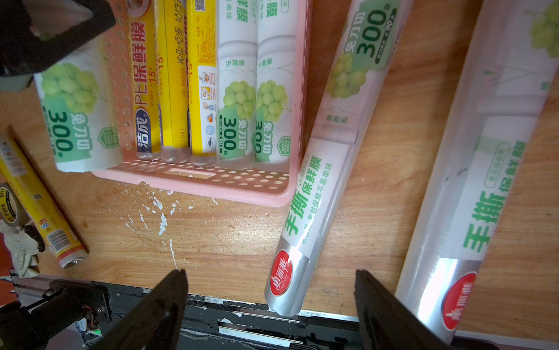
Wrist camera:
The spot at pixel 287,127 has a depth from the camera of 0.19 metres.
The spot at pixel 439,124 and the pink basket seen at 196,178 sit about 0.24 metres from each other.
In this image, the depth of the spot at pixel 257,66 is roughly 0.20 metres.
